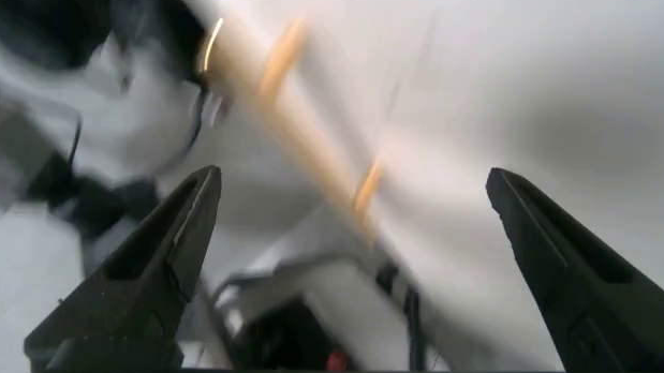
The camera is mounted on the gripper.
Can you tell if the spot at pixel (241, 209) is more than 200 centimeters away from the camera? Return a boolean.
False
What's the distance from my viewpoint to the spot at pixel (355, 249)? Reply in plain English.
Somewhere near 85.5 centimeters.
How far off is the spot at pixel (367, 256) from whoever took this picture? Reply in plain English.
I'd estimate 83.3 centimeters.
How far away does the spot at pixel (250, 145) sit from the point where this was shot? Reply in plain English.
Its depth is about 77.0 centimeters.
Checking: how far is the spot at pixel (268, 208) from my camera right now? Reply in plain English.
Somewhere near 90.1 centimeters.
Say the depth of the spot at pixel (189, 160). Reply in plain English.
Looks like 72.5 centimeters.
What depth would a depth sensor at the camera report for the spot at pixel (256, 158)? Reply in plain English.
I'd say 79.9 centimeters.
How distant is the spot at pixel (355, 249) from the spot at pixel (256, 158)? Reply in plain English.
approx 31.8 centimeters
